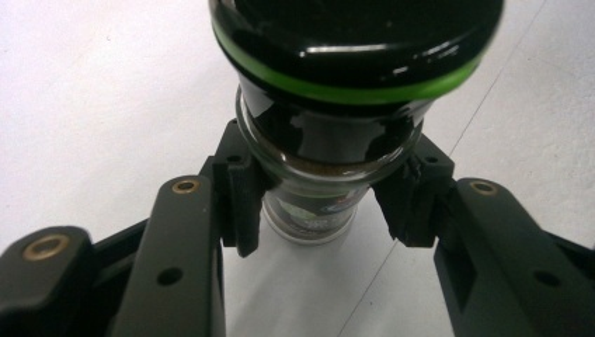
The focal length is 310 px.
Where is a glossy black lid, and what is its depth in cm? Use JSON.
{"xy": [383, 52], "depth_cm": 3.3}
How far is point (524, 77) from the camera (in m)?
0.174
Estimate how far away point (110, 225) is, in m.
0.133
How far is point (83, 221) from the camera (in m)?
0.134
